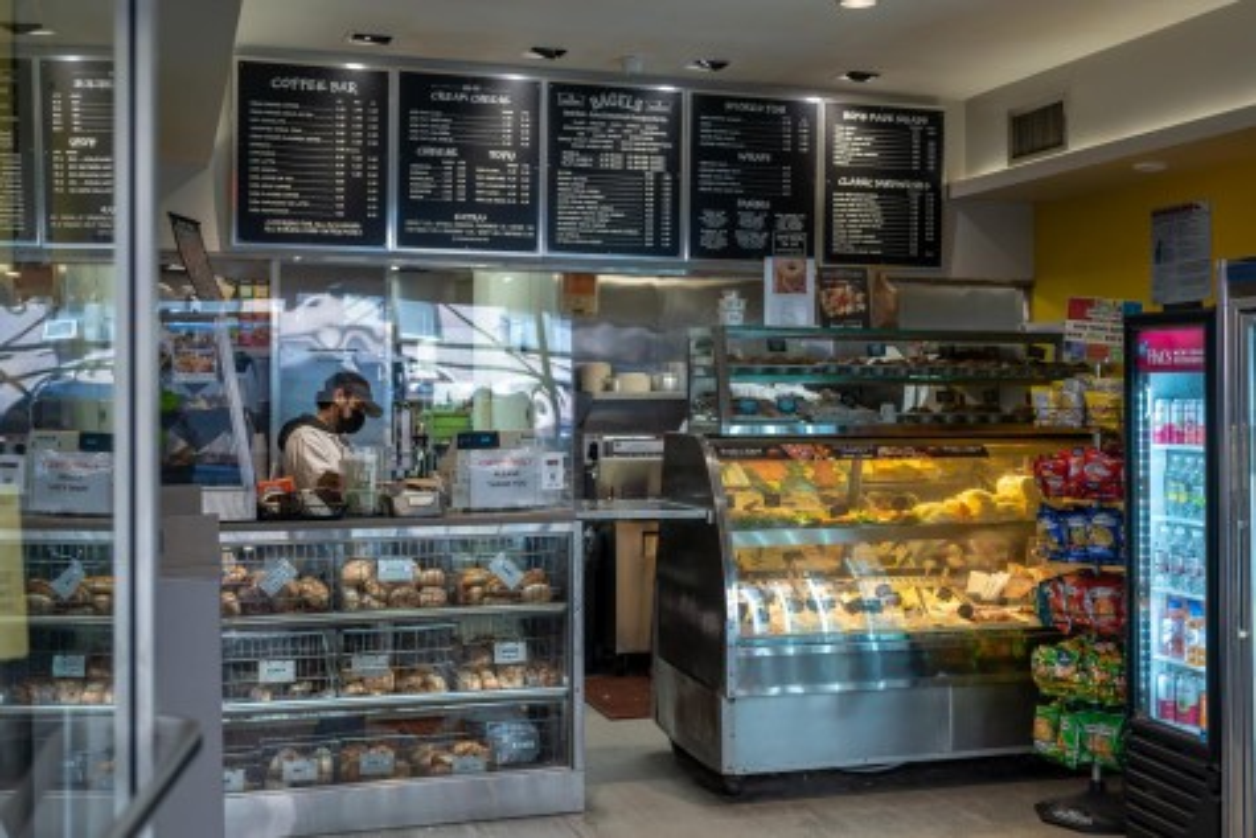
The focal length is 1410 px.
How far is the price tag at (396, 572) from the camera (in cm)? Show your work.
Edge pixels: (376, 570), (416, 570)
Actual size ≈ 14.9 cm
Size in pixels = 416 - 376 = 40 px
Distance = focal length * actual size / size in pixels = 1410 * 14.9 / 40 = 525.2 cm
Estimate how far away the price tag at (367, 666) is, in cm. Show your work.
Edge pixels: (350, 665), (389, 664)
Actual size ≈ 14.5 cm
Size in pixels = sqrt((389 - 350)^2 + (665 - 664)^2) = 39 px
Distance = focal length * actual size / size in pixels = 1410 * 14.5 / 39 = 524.2 cm
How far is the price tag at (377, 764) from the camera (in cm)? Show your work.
Edge pixels: (358, 762), (395, 762)
Actual size ≈ 13.7 cm
Size in pixels = 395 - 358 = 37 px
Distance = focal length * actual size / size in pixels = 1410 * 13.7 / 37 = 522.1 cm
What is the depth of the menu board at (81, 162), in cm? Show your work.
Edge pixels: (77, 59), (76, 243)
Actual size ≈ 35.2 cm
Size in pixels = sqrt((77 - 76)^2 + (243 - 59)^2) = 184 px
Distance = focal length * actual size / size in pixels = 1410 * 35.2 / 184 = 269.7 cm
